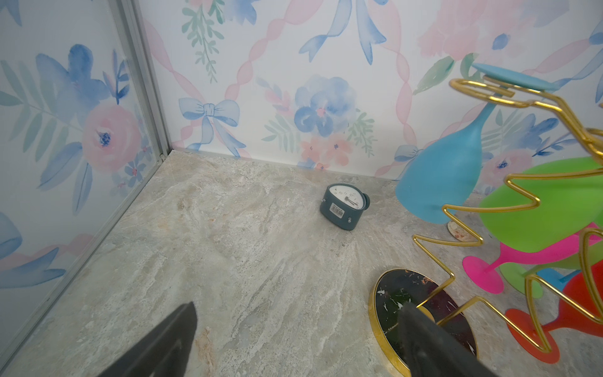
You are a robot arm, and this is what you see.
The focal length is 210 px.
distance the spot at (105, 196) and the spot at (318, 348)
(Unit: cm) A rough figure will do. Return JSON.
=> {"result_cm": 46}
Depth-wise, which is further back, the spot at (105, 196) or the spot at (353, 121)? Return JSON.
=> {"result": "spot at (353, 121)"}
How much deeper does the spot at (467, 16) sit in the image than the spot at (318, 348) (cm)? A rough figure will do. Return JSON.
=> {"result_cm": 12}
